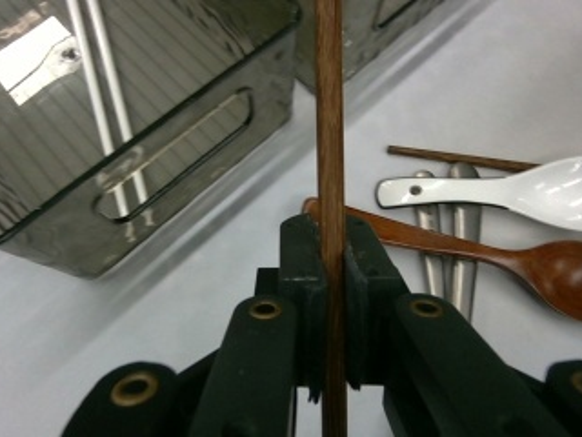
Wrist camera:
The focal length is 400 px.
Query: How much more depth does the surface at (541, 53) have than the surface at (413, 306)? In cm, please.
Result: 18.0 centimetres
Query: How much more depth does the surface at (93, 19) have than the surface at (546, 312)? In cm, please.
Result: 4.8 centimetres
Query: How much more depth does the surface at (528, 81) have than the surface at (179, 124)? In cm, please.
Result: 9.0 centimetres
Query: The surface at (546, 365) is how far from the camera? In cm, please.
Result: 19.6 centimetres
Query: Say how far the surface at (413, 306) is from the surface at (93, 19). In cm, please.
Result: 27.5 centimetres
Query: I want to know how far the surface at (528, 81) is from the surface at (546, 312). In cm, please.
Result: 14.2 centimetres
